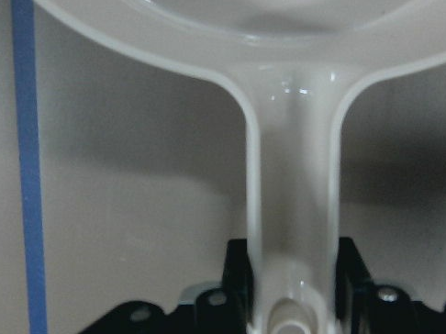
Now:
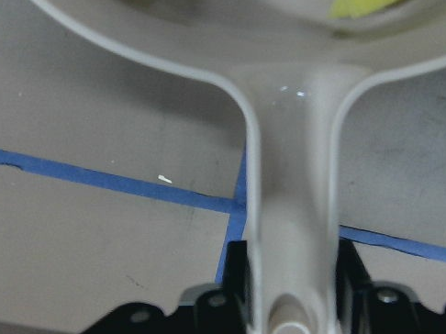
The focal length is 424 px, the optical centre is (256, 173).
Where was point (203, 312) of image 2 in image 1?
on the gripper
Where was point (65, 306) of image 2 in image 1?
out of view
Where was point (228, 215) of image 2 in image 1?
out of view
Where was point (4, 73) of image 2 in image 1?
hidden
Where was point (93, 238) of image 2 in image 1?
out of view
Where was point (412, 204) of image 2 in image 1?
out of view
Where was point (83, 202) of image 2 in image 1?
out of view
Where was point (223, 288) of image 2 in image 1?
on the gripper
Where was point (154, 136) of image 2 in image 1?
out of view
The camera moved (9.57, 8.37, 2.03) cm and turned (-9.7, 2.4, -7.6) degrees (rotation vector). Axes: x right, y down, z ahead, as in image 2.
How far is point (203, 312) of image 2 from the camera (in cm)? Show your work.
In image 1: it moves with the camera, so can't triangulate
Depth by eye ~ 10.1 cm
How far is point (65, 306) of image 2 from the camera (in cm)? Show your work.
In image 1: out of view, so can't triangulate
Depth by eye ~ 26.4 cm
